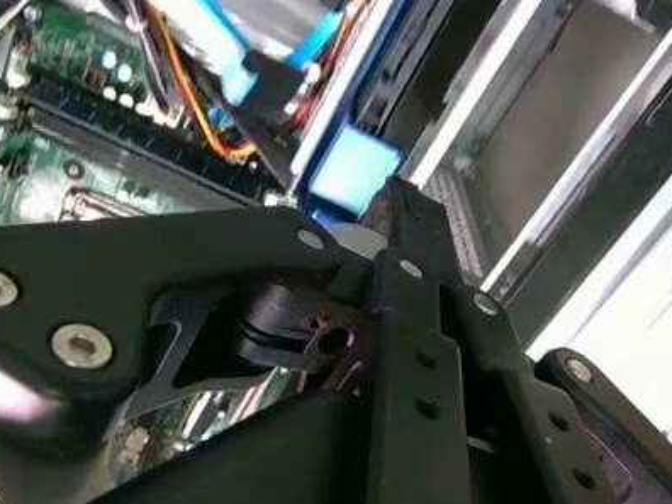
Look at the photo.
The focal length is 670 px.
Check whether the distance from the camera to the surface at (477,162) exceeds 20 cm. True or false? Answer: true
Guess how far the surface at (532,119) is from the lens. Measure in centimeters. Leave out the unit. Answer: 32.6
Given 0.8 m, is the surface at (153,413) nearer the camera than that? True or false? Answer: true
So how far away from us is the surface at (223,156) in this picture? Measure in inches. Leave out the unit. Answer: 14.5
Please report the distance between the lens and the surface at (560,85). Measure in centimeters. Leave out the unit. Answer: 30.7
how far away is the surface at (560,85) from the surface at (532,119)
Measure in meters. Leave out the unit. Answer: 0.024
